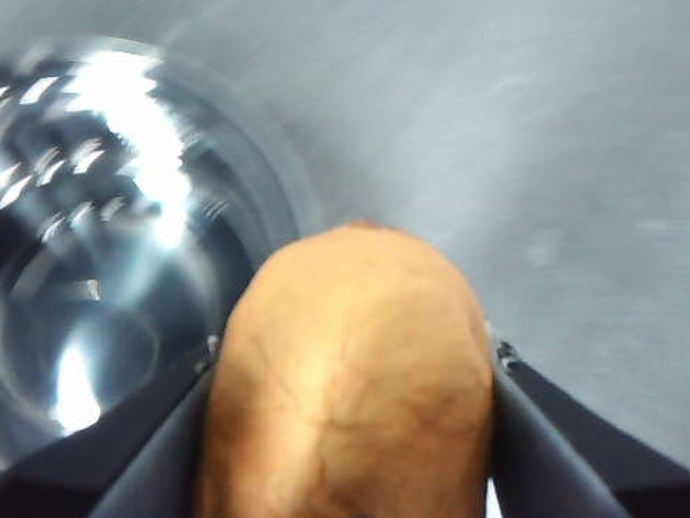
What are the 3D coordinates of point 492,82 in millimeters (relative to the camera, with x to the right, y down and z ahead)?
(114, -138, 495)

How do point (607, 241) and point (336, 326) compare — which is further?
point (607, 241)

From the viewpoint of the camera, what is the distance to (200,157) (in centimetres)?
34.6

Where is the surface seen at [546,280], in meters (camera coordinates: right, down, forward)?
(0.144, 0.015, 0.461)

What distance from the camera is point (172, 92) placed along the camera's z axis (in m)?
0.318

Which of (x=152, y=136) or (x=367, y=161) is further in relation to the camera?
(x=367, y=161)

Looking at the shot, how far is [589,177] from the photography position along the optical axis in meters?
0.483

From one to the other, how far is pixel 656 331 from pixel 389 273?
418 millimetres

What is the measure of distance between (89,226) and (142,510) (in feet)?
1.112

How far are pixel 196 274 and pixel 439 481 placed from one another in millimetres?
334

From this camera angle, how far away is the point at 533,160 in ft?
1.583

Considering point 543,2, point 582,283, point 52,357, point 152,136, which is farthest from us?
point 543,2

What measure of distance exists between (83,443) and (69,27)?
18.11 inches

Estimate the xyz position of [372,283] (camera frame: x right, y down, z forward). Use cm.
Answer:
(0.4, 0.4, 10.1)

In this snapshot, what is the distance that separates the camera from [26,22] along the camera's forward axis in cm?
46.7

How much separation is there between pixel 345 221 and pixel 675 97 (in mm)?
285

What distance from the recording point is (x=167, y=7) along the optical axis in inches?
18.96

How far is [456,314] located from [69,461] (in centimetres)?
5.9

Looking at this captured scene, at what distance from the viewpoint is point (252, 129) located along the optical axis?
0.316 m

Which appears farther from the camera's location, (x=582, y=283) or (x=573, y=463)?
(x=582, y=283)

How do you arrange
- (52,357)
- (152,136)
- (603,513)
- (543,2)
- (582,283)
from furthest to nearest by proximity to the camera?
(543,2)
(582,283)
(52,357)
(152,136)
(603,513)

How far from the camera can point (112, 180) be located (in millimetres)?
373

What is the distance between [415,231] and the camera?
46.1cm
